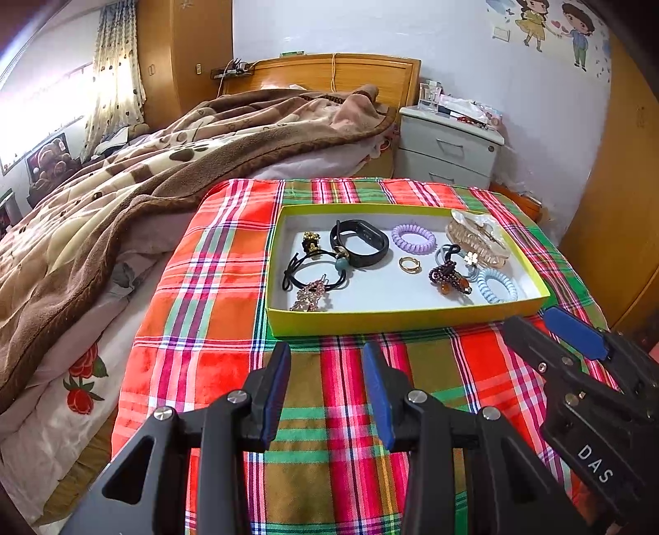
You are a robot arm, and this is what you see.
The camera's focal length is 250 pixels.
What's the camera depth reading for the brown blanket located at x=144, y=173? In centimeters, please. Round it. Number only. 56
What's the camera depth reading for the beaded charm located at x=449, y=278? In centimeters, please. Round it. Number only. 21
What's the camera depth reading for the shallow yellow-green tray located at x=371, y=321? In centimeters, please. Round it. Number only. 18
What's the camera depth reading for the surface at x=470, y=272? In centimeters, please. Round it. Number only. 24
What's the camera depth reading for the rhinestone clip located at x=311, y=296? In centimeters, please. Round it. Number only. 22
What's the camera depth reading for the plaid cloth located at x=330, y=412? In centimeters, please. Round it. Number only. 15
